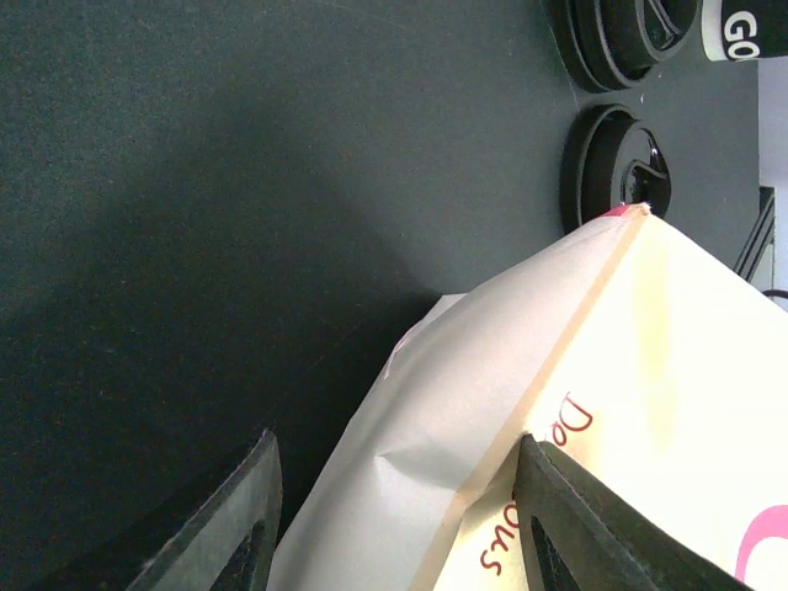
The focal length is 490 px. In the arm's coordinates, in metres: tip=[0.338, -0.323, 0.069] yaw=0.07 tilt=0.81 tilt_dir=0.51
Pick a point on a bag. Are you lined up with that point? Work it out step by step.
Bag: at (619, 347)
Spot straight below the gripper: (399, 465)
Offset right in the picture ≈ 0.045 m
Offset up in the picture ≈ 0.021 m
Picture right, in the arm's axes = (cos(yaw), sin(yaw)) = (cos(0.07), sin(0.07)) = (0.998, 0.070)
Picture up, in the arm's axes = (-sin(yaw), cos(yaw)) = (-0.070, 0.998)
Move = offset right * picture right + offset up * picture up = 0.045 * (0.998, 0.070) + 0.021 * (-0.070, 0.998) = (0.043, 0.024) m
Target = tip + move = (0.338, -0.323) + (0.043, 0.024) = (0.381, -0.299) m
Distance to move = sqrt(0.043^2 + 0.024^2) = 0.049 m
Lined up (within 0.02 m)? 0.049 >= 0.02, so no
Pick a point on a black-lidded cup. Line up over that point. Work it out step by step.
Black-lidded cup: at (743, 30)
Spot straight below the gripper: (399, 465)
Offset right in the picture ≈ 0.347 m
Offset up in the picture ≈ 0.183 m
Picture right, in the arm's axes = (cos(yaw), sin(yaw)) = (cos(0.07), sin(0.07)) = (0.998, 0.070)
Picture up, in the arm's axes = (-sin(yaw), cos(yaw)) = (-0.070, 0.998)
Move = offset right * picture right + offset up * picture up = 0.347 * (0.998, 0.070) + 0.183 * (-0.070, 0.998) = (0.333, 0.207) m
Target = tip + move = (0.338, -0.323) + (0.333, 0.207) = (0.671, -0.116) m
Distance to move = sqrt(0.333^2 + 0.207^2) = 0.392 m
Lined up already (within 0.02 m)? 0.392 >= 0.02, so no
